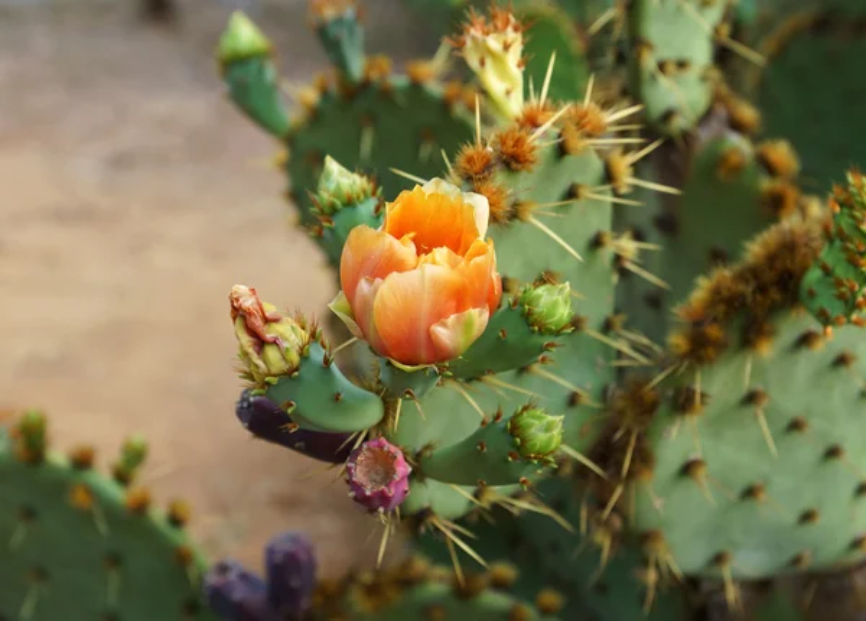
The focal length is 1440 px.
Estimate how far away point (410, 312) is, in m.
0.52
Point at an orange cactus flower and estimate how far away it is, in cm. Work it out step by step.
Pixel: (422, 276)
Endpoints: (384, 355), (461, 192)
Apparent size = sqrt((461 - 384)^2 + (355 - 192)^2) = 180 px
Real size ≈ 6.6 cm
Depth = focal length * real size / apparent size = 1440 * 6.6 / 180 = 52.8 cm
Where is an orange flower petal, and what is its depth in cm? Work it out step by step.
Pixel: (416, 311)
Endpoints: (390, 357), (440, 266)
Apparent size = sqrt((440 - 390)^2 + (357 - 266)^2) = 104 px
Real size ≈ 3.8 cm
Depth = focal length * real size / apparent size = 1440 * 3.8 / 104 = 52.6 cm
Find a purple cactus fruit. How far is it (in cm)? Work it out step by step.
Pixel: (282, 433)
Endpoints: (235, 405), (347, 457)
Apparent size = sqrt((347 - 235)^2 + (457 - 405)^2) = 123 px
Real size ≈ 5.5 cm
Depth = focal length * real size / apparent size = 1440 * 5.5 / 123 = 64.4 cm
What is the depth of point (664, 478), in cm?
84.1
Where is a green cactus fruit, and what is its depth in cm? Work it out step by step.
Pixel: (498, 451)
Endpoints: (423, 472), (562, 431)
Apparent size = sqrt((562 - 423)^2 + (472 - 431)^2) = 145 px
Real size ≈ 6.1 cm
Depth = focal length * real size / apparent size = 1440 * 6.1 / 145 = 60.6 cm
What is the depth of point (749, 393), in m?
0.83
